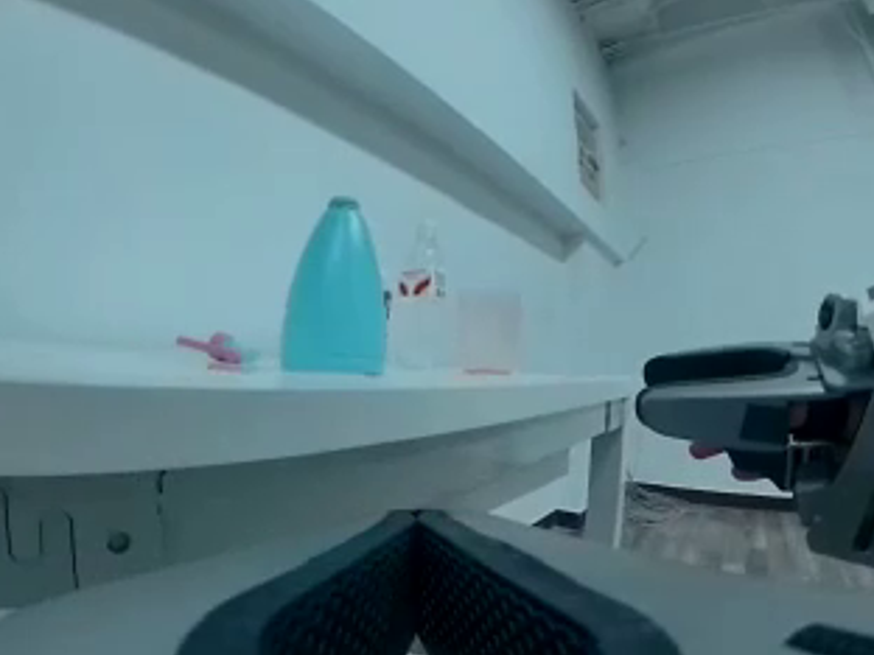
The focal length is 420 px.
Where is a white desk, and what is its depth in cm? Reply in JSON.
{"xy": [77, 396], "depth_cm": 8.9}
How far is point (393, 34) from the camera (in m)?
0.936
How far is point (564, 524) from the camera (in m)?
1.861
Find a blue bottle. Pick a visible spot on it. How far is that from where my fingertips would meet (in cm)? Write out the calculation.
Where the fingertips would meet: at (437, 503), depth ≈ 11.0 cm
Blue bottle: at (334, 286), depth ≈ 30.5 cm
Forward = object depth − fingertip depth = 30.5 − 11.0 = 19.5 cm
Right of the fingertips ≈ -6.2 cm
Down from the fingertips ≈ -7.0 cm
Total distance = √(forward² + right² + down²) = √(19.5² + (-6.2)² + (-7.0)²) = 21.6 cm
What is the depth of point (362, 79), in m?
1.002
